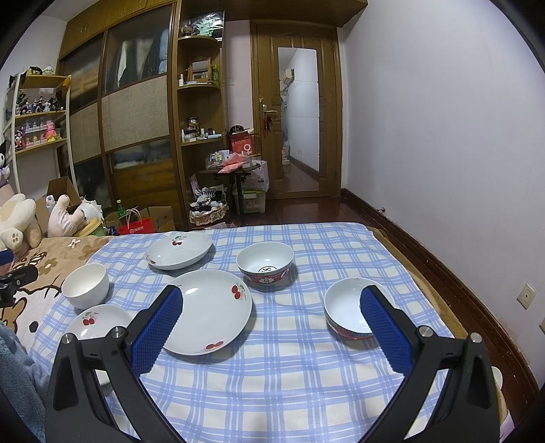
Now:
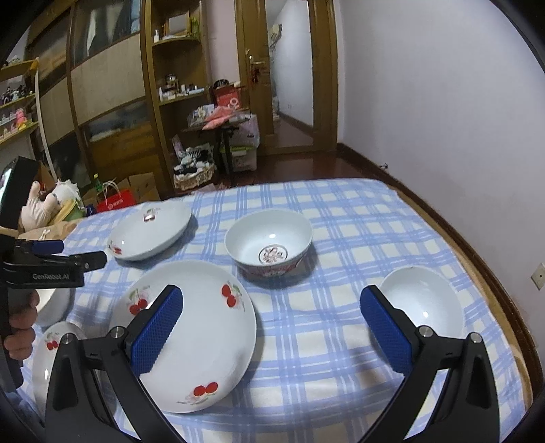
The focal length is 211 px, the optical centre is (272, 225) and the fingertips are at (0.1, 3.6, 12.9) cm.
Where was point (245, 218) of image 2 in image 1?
[250, 246]
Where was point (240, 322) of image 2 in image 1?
[242, 307]
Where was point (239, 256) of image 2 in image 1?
[244, 269]
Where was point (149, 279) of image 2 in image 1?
[177, 282]
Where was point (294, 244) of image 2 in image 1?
[281, 264]
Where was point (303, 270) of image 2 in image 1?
[287, 282]
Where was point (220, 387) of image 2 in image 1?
[225, 342]
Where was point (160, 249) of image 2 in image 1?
[186, 264]
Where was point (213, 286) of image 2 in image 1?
[225, 286]
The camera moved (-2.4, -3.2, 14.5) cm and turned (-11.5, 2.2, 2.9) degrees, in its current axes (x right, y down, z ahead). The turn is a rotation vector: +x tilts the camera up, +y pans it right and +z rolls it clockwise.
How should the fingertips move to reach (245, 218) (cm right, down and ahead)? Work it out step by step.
In image 1: (250, 246)
Lens distortion: small
Without the rotation = (250, 246) rotated by (11.5, -2.2, -2.9) degrees = (242, 205)
Disparity in y = 205 - 218 = -13 px
Pixels from centre = 205 - 225 = -20 px
Depth = (focal length * move down - pixels from centre * move ahead) / disparity = (211 * (-3.2) - (-20) * 14.5) / (-13) = (-675.2 - (-290)) / (-13) = -385.2 / (-13) = 29.6 cm
Right of the camera = (x - centre x) * depth / focal length = (245 - 272) * 29.6 / 211 = -3.8 cm
Down from the camera = (y - centre y) * depth / focal length = (218 - 225) * 29.6 / 211 = -1.0 cm
From the fingertips = (right, down, depth) - fingertips = (-3.8, -1.0, 29.6) - (0.1, 3.6, 12.9) = (-3.9, -4.6, 16.7) cm
Between the fingers? no
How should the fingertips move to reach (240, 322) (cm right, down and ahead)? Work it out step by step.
In image 1: (242, 307)
Lens distortion: small
Without the rotation = (242, 307) rotated by (11.5, -2.2, -2.9) degrees = (239, 263)
Disparity in y = 263 - 322 = -59 px
Pixels from centre = 263 - 225 = 38 px
Depth = (focal length * move down - pixels from centre * move ahead) / disparity = (211 * (-3.2) - 38 * 14.5) / (-59) = (-675.2 - 551) / (-59) = -1226.2 / (-59) = 20.8 cm
Right of the camera: about -3.4 cm
Down from the camera: about 10.4 cm
From the fingertips = (right, down, depth) - fingertips = (-3.4, 10.4, 20.8) - (0.1, 3.6, 12.9) = (-3.5, 6.8, 7.9) cm
Between the fingers? no
